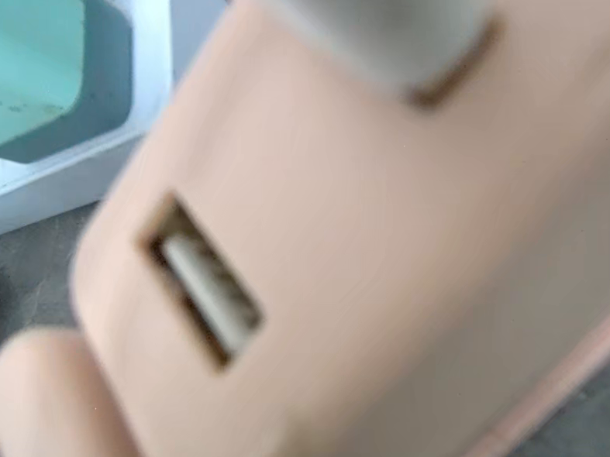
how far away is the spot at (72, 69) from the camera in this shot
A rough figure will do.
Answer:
I'd estimate 4in.
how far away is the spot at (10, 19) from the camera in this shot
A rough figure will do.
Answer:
I'd estimate 3in.
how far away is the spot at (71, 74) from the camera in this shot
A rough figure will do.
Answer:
I'd estimate 4in.
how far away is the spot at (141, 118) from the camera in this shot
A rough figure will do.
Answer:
I'd estimate 4in.
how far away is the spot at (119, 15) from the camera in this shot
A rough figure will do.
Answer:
I'd estimate 4in.
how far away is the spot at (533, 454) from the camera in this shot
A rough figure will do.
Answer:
I'd estimate 4in.
